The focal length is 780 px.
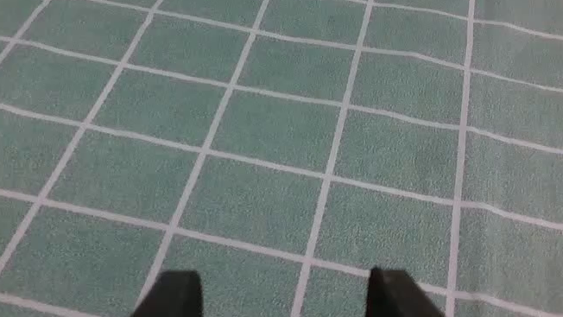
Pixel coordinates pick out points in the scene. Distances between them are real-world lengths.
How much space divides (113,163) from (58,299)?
0.196 feet

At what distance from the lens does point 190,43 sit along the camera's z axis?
342 mm

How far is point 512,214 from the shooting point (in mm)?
289

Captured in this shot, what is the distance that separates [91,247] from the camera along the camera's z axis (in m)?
0.26

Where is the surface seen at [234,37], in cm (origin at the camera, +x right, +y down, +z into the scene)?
(-2.1, -5.4, 34.7)

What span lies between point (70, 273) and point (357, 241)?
9.8cm

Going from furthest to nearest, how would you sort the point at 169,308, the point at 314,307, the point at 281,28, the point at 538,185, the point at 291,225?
the point at 281,28 → the point at 538,185 → the point at 291,225 → the point at 314,307 → the point at 169,308

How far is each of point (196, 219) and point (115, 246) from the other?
3.0cm

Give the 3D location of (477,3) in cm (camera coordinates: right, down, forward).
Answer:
(9.6, -7.6, 38.3)

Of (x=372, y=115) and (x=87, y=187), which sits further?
(x=372, y=115)

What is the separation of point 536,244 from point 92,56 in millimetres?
192

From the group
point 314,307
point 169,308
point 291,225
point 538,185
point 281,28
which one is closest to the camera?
point 169,308

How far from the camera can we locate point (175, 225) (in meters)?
0.27

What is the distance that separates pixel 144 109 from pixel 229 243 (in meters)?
0.07

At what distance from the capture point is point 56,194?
0.904 ft

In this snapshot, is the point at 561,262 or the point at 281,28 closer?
the point at 561,262

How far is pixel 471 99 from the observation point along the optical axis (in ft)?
1.09

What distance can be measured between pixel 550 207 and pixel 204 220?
0.13 meters

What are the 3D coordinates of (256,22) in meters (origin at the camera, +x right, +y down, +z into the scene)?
(-0.012, -0.063, 0.357)

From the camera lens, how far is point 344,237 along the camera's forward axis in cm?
27.4

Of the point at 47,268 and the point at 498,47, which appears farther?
the point at 498,47

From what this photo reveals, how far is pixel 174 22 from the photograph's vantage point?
1.150ft

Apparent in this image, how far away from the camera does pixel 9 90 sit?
31.0 centimetres
